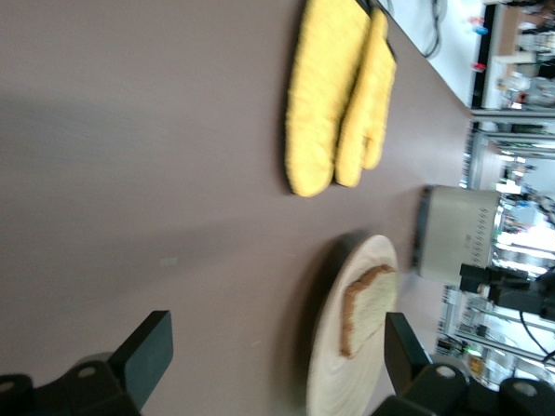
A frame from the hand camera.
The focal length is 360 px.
lateral offset of the bread at pixel (369, 297) from the gripper fingers? Use a full sentence.
Answer:
For the fingers to line up with the bread at pixel (369, 297), the hand should shift 11.3 cm right.
what's the forward distance to the plate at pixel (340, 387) from the fingertips along the gripper's axis
Use a full sentence.
Answer:
Ignoring sideways offset, the plate is ahead of the fingertips along the tool axis by 35.3 cm.
In the image from the wrist camera, what shift lines the gripper up on the plate? Use a full sentence.
Answer:
The gripper is lined up with the plate once it moves 6.9 cm right and 25.6 cm down.
